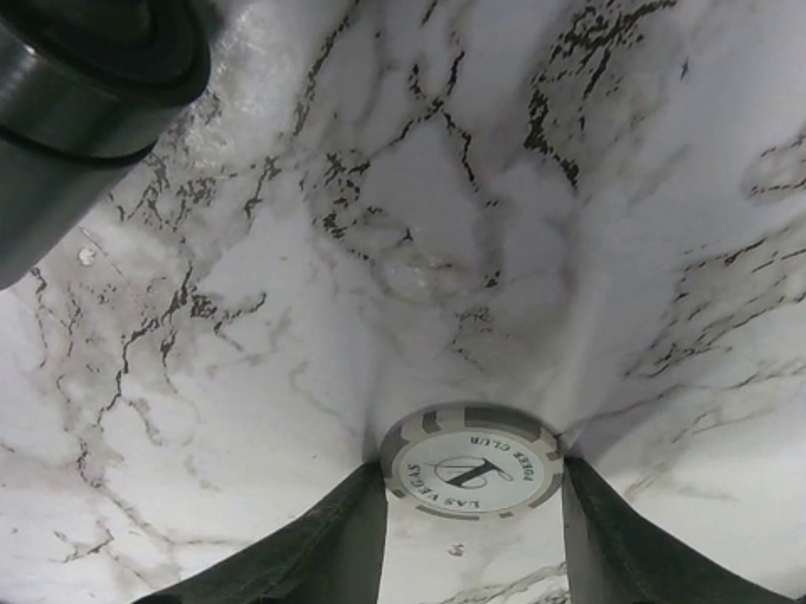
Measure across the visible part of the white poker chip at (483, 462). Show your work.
True size ≈ 3.8 cm
Edge pixels: (382, 462), (561, 462)
Size in the image = 561 - 382 = 179 px
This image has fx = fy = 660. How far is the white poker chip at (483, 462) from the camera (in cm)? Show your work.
Distance = focal length * true size / size in the image = 660 * 3.8 / 179 = 14.0 cm
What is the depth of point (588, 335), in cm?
11.6
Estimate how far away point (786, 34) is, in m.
0.078
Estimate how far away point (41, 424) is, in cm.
13.5
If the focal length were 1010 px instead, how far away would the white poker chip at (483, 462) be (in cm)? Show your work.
Distance = focal length * true size / size in the image = 1010 * 3.8 / 179 = 21.4 cm
